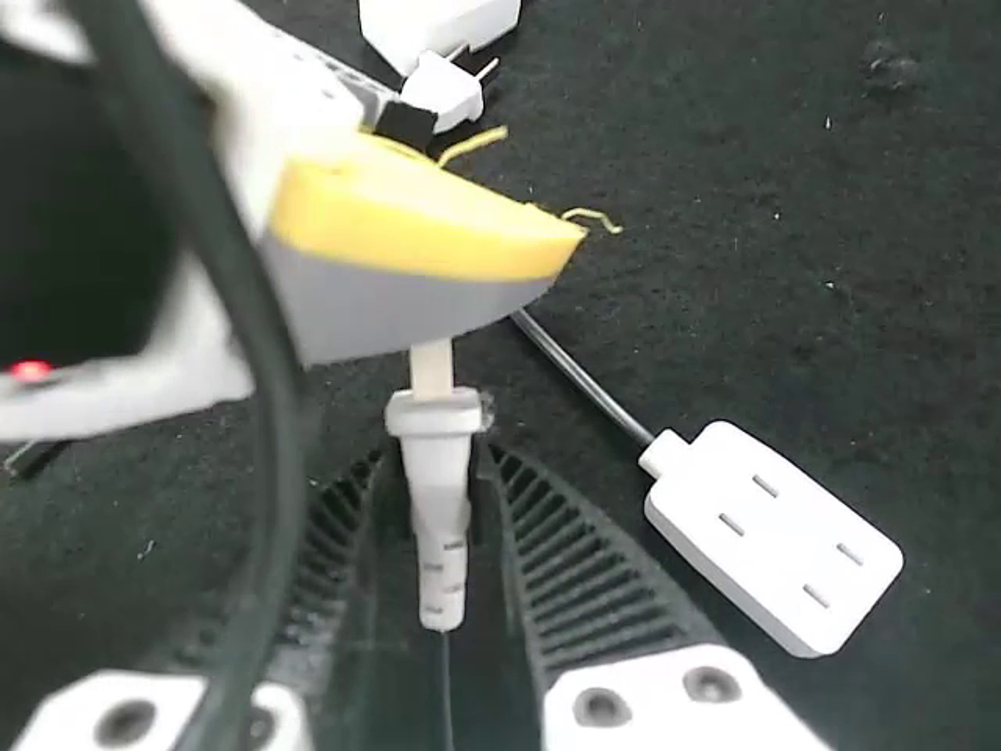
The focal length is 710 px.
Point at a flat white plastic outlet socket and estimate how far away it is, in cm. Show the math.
Pixel: (774, 532)
Edge pixels: (714, 584), (803, 473)
Apparent size = √((803 − 714)² + (584 − 473)²) = 142 px
Physical size ≈ 3.1 cm
Distance from the camera = focal length × physical size / apparent size = 710 × 3.1 / 142 = 15.5 cm
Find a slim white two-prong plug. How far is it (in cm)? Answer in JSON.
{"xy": [430, 524], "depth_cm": 12.2}
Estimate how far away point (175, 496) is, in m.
0.180
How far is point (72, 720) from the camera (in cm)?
7.0
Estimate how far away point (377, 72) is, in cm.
24.1
